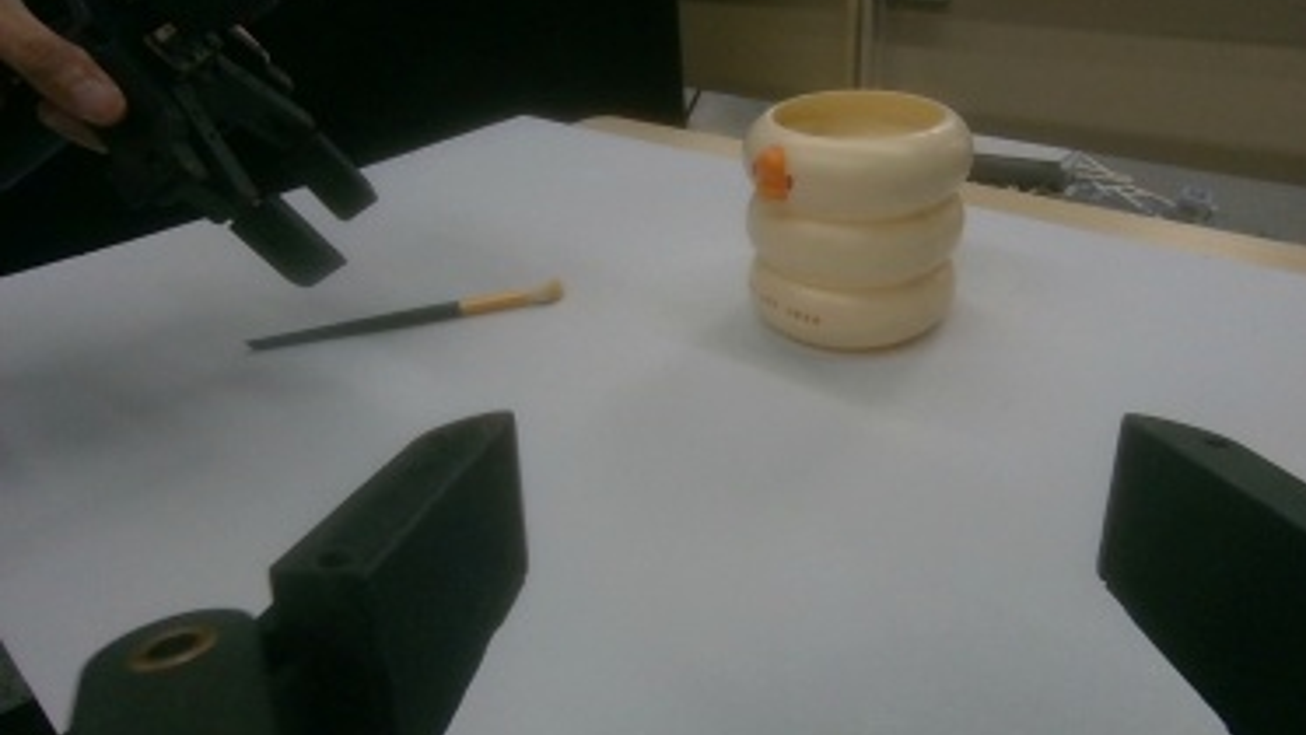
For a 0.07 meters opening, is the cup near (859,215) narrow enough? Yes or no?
no
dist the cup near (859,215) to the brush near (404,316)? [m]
0.251 meters
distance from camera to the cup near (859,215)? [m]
0.323 meters
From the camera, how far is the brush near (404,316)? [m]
0.412 meters
